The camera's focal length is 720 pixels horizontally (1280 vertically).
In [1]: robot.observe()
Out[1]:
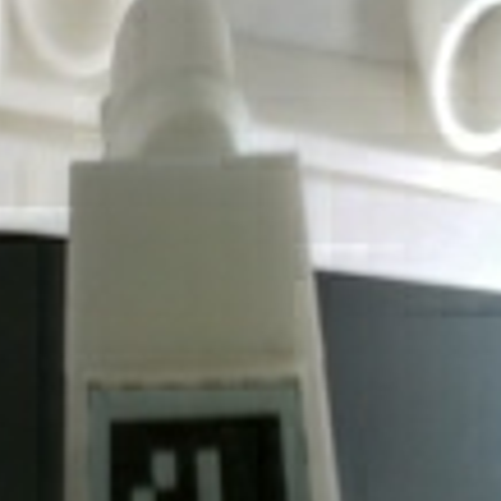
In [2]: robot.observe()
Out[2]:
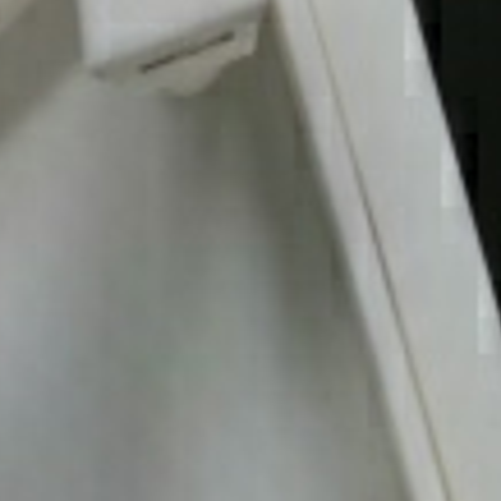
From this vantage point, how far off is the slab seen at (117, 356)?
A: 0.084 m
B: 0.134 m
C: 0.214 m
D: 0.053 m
C: 0.214 m
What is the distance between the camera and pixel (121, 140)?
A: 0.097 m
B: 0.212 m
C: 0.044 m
B: 0.212 m
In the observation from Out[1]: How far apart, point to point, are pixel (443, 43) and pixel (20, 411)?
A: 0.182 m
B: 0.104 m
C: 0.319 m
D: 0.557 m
A: 0.182 m
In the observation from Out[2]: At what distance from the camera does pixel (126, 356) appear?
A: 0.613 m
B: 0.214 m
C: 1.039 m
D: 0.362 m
B: 0.214 m
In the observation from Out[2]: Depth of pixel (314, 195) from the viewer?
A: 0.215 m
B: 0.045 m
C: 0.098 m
A: 0.215 m
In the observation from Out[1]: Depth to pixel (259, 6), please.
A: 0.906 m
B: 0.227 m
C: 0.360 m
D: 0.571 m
B: 0.227 m
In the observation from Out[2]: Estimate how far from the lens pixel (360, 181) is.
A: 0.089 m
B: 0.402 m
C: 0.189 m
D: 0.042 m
C: 0.189 m
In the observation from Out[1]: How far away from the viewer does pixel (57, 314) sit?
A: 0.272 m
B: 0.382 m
A: 0.272 m
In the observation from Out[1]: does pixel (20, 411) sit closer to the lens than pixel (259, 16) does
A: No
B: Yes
A: No
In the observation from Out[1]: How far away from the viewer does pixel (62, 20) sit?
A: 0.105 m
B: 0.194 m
B: 0.194 m
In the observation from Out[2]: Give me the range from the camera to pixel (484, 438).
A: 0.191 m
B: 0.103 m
A: 0.191 m
